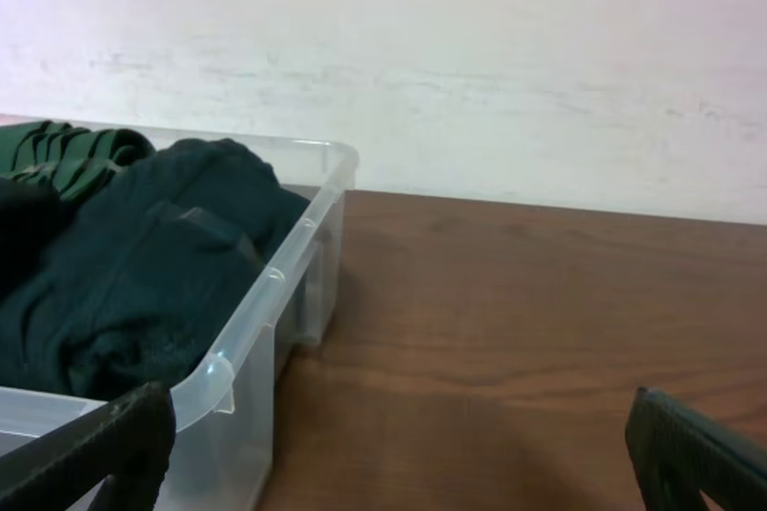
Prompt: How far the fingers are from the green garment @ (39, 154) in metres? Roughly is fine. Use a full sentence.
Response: The gap from the gripper tips to the green garment is around 0.35 metres.

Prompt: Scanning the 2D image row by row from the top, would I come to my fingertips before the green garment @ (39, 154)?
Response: No.

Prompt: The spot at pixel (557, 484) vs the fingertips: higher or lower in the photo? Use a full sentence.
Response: The spot at pixel (557, 484) is lower in the photo.

